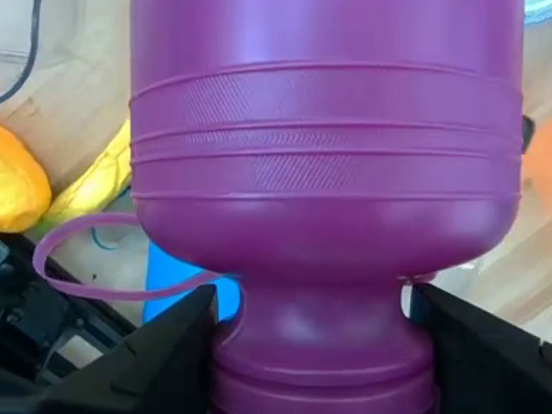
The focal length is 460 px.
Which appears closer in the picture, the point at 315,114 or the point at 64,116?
the point at 315,114

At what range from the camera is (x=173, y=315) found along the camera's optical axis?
86 mm

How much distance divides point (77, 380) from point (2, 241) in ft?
0.830

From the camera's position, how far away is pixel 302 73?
2.76 inches

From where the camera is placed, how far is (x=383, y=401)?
0.253ft

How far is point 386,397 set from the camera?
0.077 metres

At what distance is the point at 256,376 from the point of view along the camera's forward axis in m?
0.080

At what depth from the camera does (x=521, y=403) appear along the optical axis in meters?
0.065

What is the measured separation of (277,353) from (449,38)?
0.059 meters

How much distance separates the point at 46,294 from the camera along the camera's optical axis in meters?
0.265

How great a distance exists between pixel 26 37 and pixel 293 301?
0.254 m

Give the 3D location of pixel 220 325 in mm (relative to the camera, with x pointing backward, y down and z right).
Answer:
(-93, 24, -11)

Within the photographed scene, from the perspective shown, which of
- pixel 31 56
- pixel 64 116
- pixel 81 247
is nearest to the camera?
pixel 31 56

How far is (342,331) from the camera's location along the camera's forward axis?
80mm

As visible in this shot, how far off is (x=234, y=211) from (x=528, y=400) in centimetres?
5.1

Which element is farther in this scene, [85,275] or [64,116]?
[85,275]

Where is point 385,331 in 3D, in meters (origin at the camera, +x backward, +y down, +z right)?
(-0.082, 0.023, 0.020)

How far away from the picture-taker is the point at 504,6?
0.079m

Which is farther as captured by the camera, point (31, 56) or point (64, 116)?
point (64, 116)

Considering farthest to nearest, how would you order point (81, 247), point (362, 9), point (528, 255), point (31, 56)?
point (528, 255) > point (81, 247) > point (31, 56) > point (362, 9)

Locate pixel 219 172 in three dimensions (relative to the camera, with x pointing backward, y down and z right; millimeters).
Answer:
(-74, -6, -9)

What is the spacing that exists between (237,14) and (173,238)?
3.9 cm

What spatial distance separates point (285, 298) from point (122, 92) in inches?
9.17
